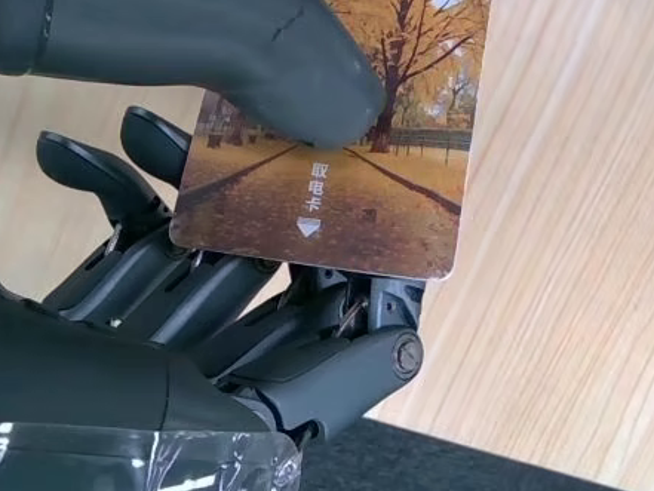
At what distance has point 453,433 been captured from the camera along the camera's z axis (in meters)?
0.275

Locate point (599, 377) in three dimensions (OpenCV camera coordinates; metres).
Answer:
(0.124, 0.060, 0.284)

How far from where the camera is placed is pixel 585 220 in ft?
0.861

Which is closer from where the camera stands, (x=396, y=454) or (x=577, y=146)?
(x=577, y=146)

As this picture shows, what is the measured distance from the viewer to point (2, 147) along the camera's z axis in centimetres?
21.7

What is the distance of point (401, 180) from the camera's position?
0.407ft

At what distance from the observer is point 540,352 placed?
0.899 ft

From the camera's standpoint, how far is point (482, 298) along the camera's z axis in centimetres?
26.1

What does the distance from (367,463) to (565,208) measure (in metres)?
1.012

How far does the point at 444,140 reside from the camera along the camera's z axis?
12.3 cm

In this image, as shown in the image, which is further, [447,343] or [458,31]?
[447,343]

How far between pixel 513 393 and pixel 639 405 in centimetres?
6.8

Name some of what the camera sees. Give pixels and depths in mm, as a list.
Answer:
- hotel card [423,97]: 125 mm

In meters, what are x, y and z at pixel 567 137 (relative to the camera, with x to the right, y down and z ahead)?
(0.098, -0.044, 0.252)

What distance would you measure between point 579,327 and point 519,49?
122 mm

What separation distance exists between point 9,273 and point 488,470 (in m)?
1.179

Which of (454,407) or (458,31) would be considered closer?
(458,31)

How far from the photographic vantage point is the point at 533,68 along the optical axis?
0.791 feet
